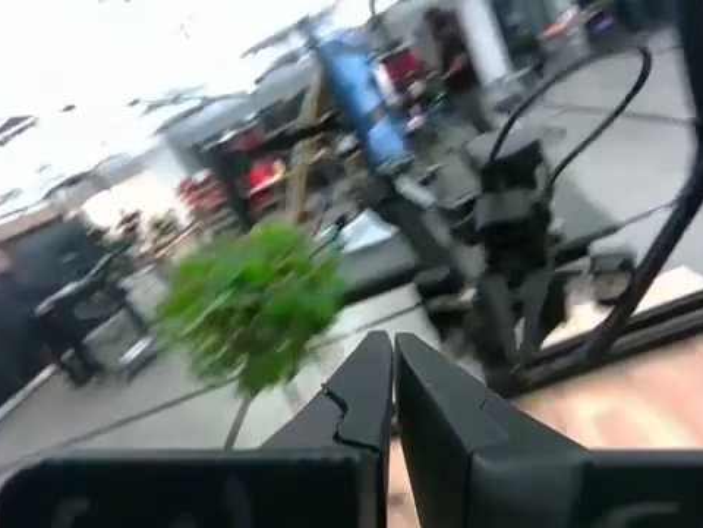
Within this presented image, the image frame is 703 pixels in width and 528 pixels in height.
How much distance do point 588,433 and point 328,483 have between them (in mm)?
683

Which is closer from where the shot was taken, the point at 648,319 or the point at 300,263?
the point at 300,263

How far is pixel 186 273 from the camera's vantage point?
53.3cm

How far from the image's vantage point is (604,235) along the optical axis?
36.51 inches

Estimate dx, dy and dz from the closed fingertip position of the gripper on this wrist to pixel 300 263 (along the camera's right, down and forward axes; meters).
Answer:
(-0.065, -0.021, 0.413)

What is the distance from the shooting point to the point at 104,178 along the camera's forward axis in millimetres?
4446

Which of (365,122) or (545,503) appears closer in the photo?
(545,503)

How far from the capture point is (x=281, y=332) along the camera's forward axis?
0.508m

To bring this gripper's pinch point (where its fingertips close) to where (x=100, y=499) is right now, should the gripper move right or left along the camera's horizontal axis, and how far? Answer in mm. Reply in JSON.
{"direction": "left", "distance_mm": 28}

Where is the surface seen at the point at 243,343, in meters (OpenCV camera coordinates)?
(-0.117, 0.087, 0.513)

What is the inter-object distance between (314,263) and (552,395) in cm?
42.3

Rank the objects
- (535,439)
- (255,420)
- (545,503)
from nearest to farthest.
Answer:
1. (545,503)
2. (535,439)
3. (255,420)

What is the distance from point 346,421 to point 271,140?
113.2 centimetres

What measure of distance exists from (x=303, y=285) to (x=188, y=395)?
10.401 ft

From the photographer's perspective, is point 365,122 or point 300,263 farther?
point 365,122

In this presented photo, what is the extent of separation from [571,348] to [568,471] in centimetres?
78.5

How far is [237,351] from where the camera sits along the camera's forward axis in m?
0.515

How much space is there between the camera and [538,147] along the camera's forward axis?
0.447m

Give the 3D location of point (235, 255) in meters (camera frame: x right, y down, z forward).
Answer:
(-0.128, -0.009, 0.522)

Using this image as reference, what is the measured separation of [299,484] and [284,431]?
2.7 cm

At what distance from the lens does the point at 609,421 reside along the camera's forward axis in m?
0.611

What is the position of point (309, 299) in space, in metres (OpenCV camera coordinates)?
(-0.045, 0.039, 0.511)

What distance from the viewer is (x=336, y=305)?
53.1cm

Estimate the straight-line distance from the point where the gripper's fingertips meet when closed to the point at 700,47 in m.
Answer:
0.621

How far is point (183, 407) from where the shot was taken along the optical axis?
321.0cm

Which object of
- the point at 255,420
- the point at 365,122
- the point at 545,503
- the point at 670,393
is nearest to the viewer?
the point at 545,503

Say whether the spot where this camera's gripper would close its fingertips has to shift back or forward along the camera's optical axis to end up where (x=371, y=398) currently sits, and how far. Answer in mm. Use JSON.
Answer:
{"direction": "back", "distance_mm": 37}
